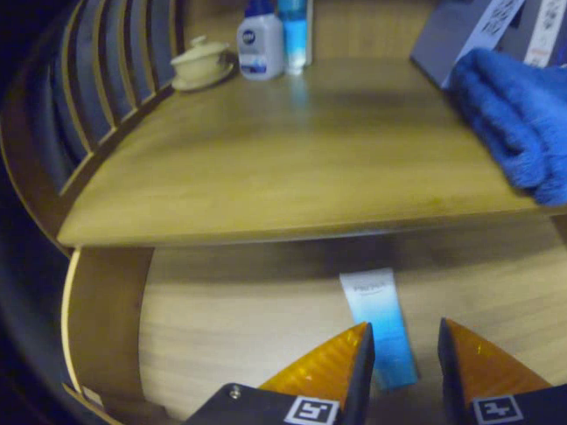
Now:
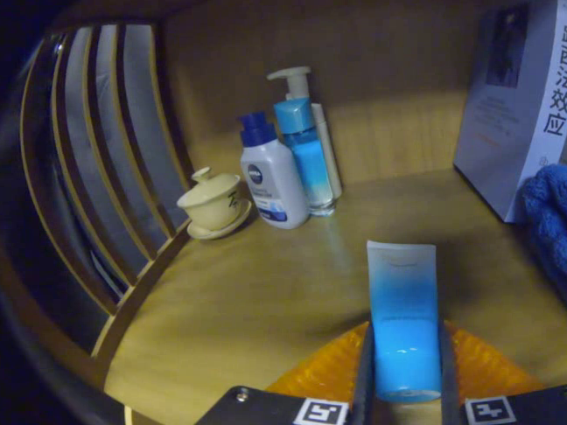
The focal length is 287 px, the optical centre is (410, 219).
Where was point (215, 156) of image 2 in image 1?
[209, 31]
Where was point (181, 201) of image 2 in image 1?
[174, 60]
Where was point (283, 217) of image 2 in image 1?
[262, 70]
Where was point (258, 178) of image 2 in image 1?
[250, 40]
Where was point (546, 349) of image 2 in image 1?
[455, 155]
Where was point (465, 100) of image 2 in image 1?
[431, 11]
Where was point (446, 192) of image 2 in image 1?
[399, 70]
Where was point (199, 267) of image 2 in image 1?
[176, 112]
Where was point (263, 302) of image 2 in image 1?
[238, 121]
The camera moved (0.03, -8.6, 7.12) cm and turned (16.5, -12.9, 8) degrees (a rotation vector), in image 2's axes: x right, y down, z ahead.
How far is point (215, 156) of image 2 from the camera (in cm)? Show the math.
Same point in image 1: (209, 31)
Lens distortion: too large to triangulate
Estimated depth: about 30.6 cm
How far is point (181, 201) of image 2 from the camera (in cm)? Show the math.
Same point in image 1: (174, 60)
Lens distortion: too large to triangulate
Estimated depth: about 24.3 cm
